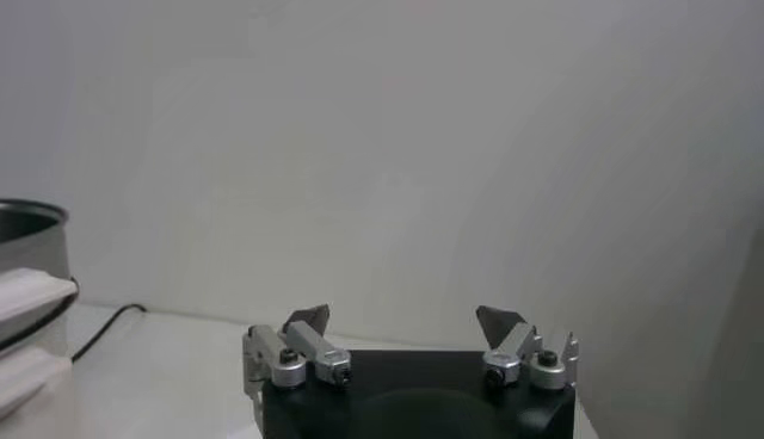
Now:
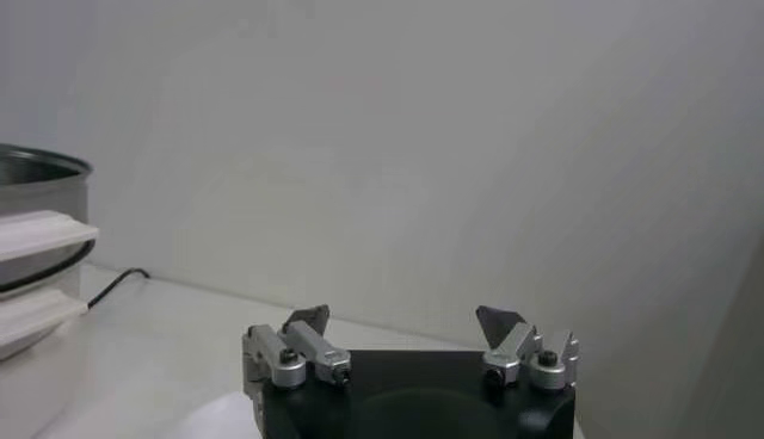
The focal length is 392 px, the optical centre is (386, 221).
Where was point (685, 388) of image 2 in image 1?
[694, 375]
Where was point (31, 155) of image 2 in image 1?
[6, 205]
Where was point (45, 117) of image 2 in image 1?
[25, 160]
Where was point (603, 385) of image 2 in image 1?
[611, 380]
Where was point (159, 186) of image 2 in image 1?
[146, 219]
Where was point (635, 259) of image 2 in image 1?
[632, 250]
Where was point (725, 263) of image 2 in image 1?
[722, 246]
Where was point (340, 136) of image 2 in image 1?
[324, 153]
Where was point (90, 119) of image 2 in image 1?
[70, 158]
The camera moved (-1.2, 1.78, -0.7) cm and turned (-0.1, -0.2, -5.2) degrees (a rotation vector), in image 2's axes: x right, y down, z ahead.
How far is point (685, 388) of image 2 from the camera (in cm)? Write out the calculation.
Same point in image 1: (694, 375)
Lens distortion: small
With the camera's turn undone = (694, 375) rotated by (0.1, 0.2, 5.2) degrees = (681, 402)
Disparity in y = 402 - 388 = 14 px
Pixels from centre = 402 - 221 = 181 px
Depth = (focal length * move down - pixels from centre * move ahead) / disparity = (392 * 1.78 - 181 * (-0.7)) / 14 = (697.76 - (-126.7)) / 14 = 824.46 / 14 = 58.9 cm
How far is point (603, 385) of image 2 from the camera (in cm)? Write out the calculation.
Same point in image 1: (611, 380)
Lens distortion: small
With the camera's turn undone = (611, 380) rotated by (0.1, 0.2, 5.2) degrees = (597, 399)
Disparity in y = 399 - 385 = 14 px
Pixels from centre = 399 - 221 = 178 px
Depth = (focal length * move down - pixels from centre * move ahead) / disparity = (392 * 1.78 - 178 * (-0.7)) / 14 = (697.76 - (-124.6)) / 14 = 822.36 / 14 = 58.7 cm
